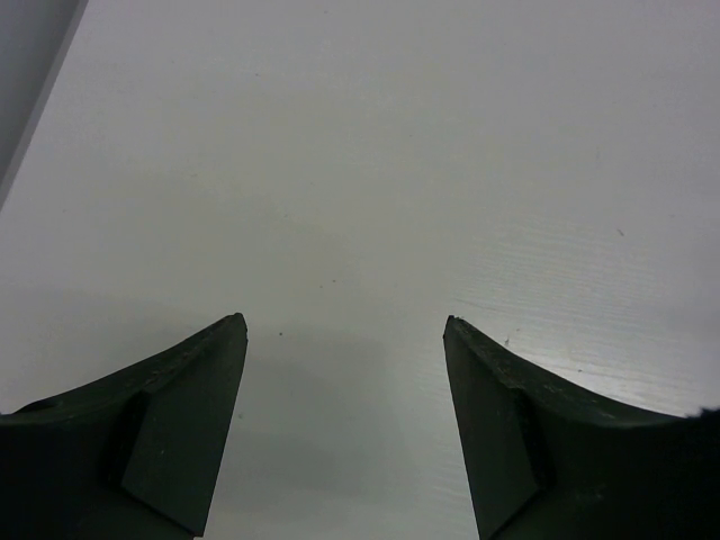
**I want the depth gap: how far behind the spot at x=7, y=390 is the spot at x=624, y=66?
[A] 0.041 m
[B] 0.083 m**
A

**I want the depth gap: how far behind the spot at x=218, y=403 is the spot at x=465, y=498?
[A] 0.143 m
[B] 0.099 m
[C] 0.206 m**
B

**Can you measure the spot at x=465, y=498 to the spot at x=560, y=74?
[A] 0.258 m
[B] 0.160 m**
A

